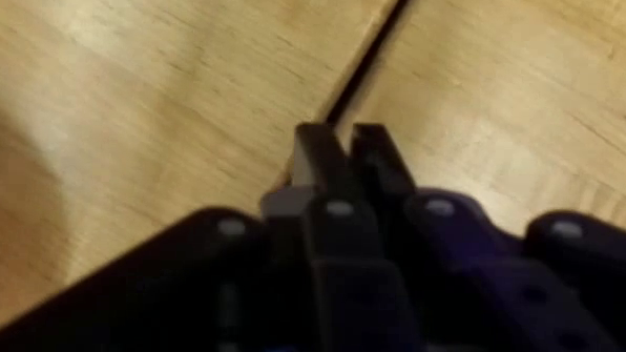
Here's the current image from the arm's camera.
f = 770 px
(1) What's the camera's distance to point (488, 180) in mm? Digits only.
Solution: 346
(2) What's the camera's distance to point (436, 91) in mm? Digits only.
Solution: 342
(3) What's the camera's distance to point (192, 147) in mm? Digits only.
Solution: 336
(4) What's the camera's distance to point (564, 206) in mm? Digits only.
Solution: 348
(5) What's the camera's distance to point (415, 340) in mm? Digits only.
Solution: 94
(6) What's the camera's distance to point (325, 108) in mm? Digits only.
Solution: 339
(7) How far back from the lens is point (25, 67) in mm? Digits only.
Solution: 329
